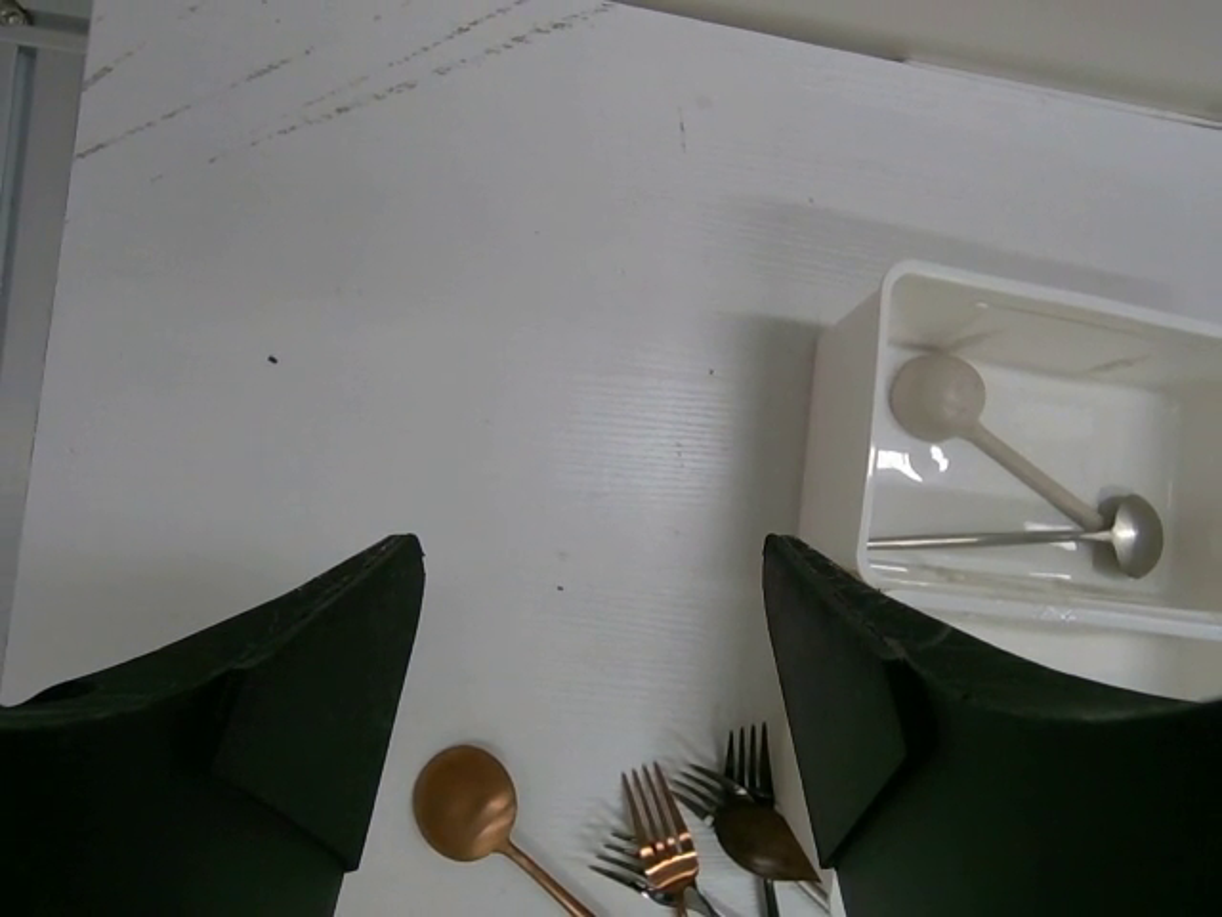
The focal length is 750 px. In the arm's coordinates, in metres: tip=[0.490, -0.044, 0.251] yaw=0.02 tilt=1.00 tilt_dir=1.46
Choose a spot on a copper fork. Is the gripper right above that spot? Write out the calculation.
Copper fork: at (669, 858)
Where the gripper would land: (517, 546)
Offset right in the picture ≈ 0.076 m
Offset up in the picture ≈ -0.157 m
Picture right, in the arm's axes = (cos(yaw), sin(yaw)) = (cos(0.02), sin(0.02)) = (1.000, 0.020)
Picture up, in the arm's axes = (-sin(yaw), cos(yaw)) = (-0.020, 1.000)
Move = offset right × picture right + offset up × picture up = 0.076 × (1.000, 0.020) + (-0.157) × (-0.020, 1.000) = (0.079, -0.155) m
New position = tip + move = (0.490, -0.044) + (0.079, -0.155) = (0.569, -0.199) m
Distance to move = √(0.079² + (-0.155)²) = 0.174 m
Lined up (within 0.02 m)? 0.174 ≥ 0.02, so no
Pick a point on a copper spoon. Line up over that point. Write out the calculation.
Copper spoon: at (464, 797)
Where the gripper would land: (517, 546)
Offset right in the picture ≈ -0.025 m
Offset up in the picture ≈ -0.119 m
Picture right, in the arm's axes = (cos(yaw), sin(yaw)) = (cos(0.02), sin(0.02)) = (1.000, 0.020)
Picture up, in the arm's axes = (-sin(yaw), cos(yaw)) = (-0.020, 1.000)
Move = offset right × picture right + offset up × picture up = -0.025 × (1.000, 0.020) + (-0.119) × (-0.020, 1.000) = (-0.023, -0.119) m
New position = tip + move = (0.490, -0.044) + (-0.023, -0.119) = (0.467, -0.163) m
Distance to move = √((-0.023)² + (-0.119)²) = 0.121 m
Lined up already (within 0.02 m)? 0.121 ≥ 0.02, so no
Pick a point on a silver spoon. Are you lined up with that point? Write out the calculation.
Silver spoon: at (1135, 533)
Where the gripper would land: (517, 546)
Offset right in the picture ≈ 0.356 m
Offset up in the picture ≈ 0.005 m
Picture right, in the arm's axes = (cos(yaw), sin(yaw)) = (cos(0.02), sin(0.02)) = (1.000, 0.020)
Picture up, in the arm's axes = (-sin(yaw), cos(yaw)) = (-0.020, 1.000)
Move = offset right × picture right + offset up × picture up = 0.356 × (1.000, 0.020) + 0.005 × (-0.020, 1.000) = (0.356, 0.012) m
New position = tip + move = (0.490, -0.044) + (0.356, 0.012) = (0.846, -0.032) m
Distance to move = √(0.356² + 0.012²) = 0.356 m
Lined up (within 0.02 m)? 0.356 ≥ 0.02, so no
